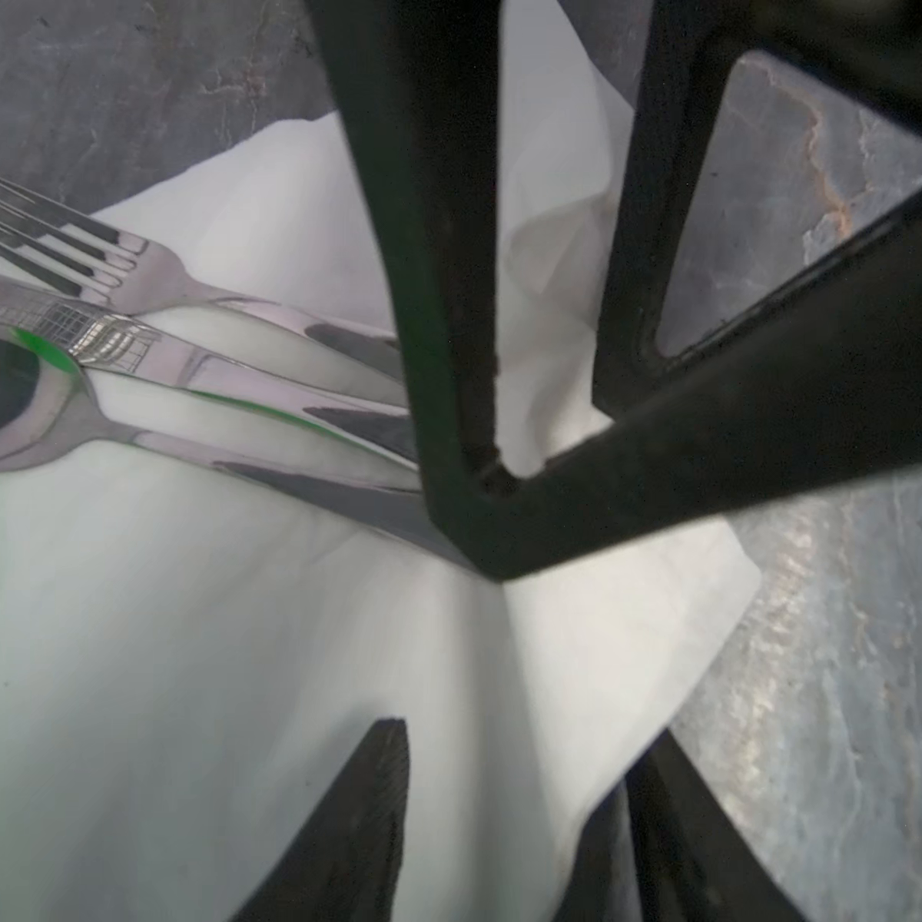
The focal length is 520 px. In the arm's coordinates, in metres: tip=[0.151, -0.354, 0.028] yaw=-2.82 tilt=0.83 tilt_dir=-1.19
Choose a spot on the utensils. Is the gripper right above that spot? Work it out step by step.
Utensils: pixel (206, 371)
Spot straight below the gripper: (504, 742)
Gap right in the image ≈ -0.076 m
Gap up in the image ≈ 0.081 m
Image right, in the arm's axes = (cos(yaw), sin(yaw)) = (cos(-2.82), sin(-2.82)) = (-0.949, -0.316)
Image up, in the arm's axes = (-sin(yaw), cos(yaw)) = (0.316, -0.949)
Move = gap right × image right + gap up × image up = -0.076 × (-0.949, -0.316) + 0.081 × (0.316, -0.949) = (0.098, -0.053) m
Target = tip + move = (0.151, -0.354) + (0.098, -0.053) = (0.249, -0.407) m
Length of the move = √(0.098² + (-0.053)²) = 0.111 m
Lined up (within 0.02 m)? 0.111 ≥ 0.02, so no
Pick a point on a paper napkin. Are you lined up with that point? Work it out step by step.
Paper napkin: pixel (206, 608)
Spot straight below the gripper: (504, 742)
Gap right in the image ≈ -0.067 m
Gap up in the image ≈ 0.026 m
Image right, in the arm's axes = (cos(yaw), sin(yaw)) = (cos(-2.82), sin(-2.82)) = (-0.949, -0.316)
Image up, in the arm's axes = (-sin(yaw), cos(yaw)) = (0.316, -0.949)
Move = gap right × image right + gap up × image up = -0.067 × (-0.949, -0.316) + 0.026 × (0.316, -0.949) = (0.072, -0.004) m
Target = tip + move = (0.151, -0.354) + (0.072, -0.004) = (0.223, -0.358) m
Length of the move = √(0.072² + (-0.004)²) = 0.072 m
Lined up (within 0.02 m)? 0.072 ≥ 0.02, so no
